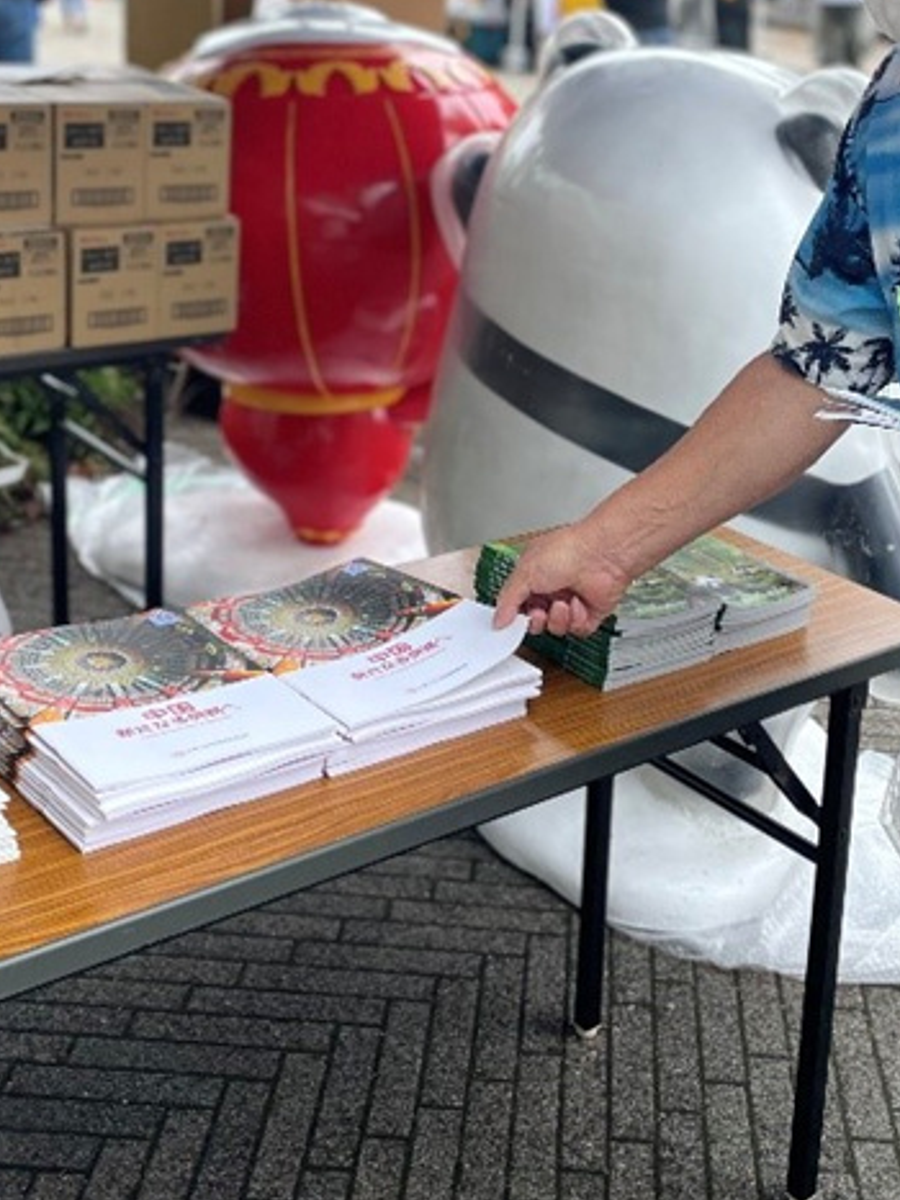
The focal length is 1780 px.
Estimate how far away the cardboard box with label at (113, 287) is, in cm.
343.2
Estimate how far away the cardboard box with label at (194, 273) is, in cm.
356.5
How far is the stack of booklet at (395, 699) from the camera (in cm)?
200.4
